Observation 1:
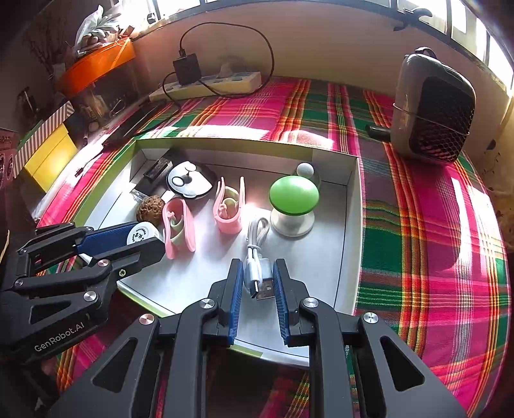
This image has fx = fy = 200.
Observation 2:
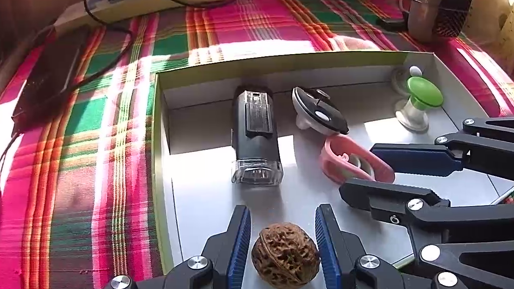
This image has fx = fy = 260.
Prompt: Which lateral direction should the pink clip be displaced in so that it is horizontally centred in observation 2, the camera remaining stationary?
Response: left

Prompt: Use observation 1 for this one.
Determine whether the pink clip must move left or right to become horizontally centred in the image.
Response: right

